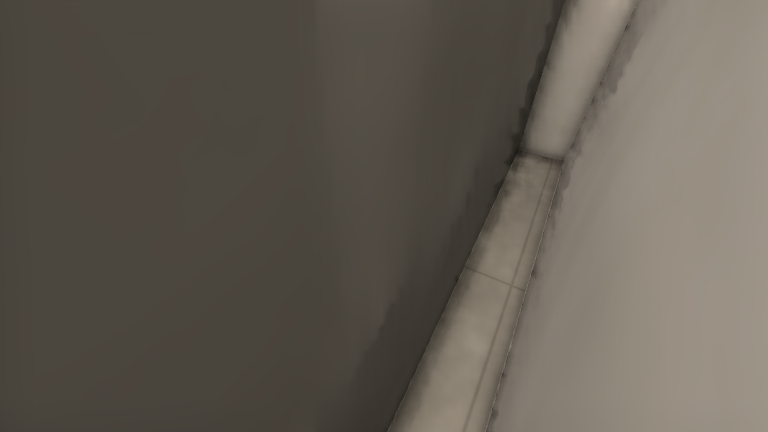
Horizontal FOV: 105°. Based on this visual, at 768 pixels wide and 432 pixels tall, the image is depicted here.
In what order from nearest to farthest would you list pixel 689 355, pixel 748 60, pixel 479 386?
pixel 689 355 < pixel 748 60 < pixel 479 386

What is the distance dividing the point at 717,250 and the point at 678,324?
31 mm

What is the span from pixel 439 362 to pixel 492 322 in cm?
12.8

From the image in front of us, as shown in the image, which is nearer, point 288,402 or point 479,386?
point 288,402

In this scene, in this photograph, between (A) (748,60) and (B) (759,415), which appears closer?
(B) (759,415)

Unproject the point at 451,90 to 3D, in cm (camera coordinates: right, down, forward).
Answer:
(4.4, -8.2, 19.3)

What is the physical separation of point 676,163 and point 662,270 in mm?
69

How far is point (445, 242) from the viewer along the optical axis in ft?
1.164

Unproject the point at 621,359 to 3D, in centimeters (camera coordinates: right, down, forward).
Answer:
(11.5, 7.0, 14.4)

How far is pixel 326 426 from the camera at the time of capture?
197mm

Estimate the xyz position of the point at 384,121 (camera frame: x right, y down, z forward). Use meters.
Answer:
(0.000, -0.041, 0.130)

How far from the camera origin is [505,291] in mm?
602

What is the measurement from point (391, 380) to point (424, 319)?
93 mm

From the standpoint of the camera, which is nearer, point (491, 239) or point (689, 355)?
point (689, 355)

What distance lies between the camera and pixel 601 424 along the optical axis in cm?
14.0

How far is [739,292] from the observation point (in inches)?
3.58

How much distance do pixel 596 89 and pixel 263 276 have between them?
0.894 meters

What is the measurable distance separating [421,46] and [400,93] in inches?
0.98

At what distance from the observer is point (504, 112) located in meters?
0.421

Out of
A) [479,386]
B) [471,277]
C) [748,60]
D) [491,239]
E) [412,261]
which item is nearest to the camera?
[748,60]

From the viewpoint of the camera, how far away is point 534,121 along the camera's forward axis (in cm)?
83.9

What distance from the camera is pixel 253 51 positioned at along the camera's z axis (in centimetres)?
6.7

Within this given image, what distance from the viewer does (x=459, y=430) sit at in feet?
1.480
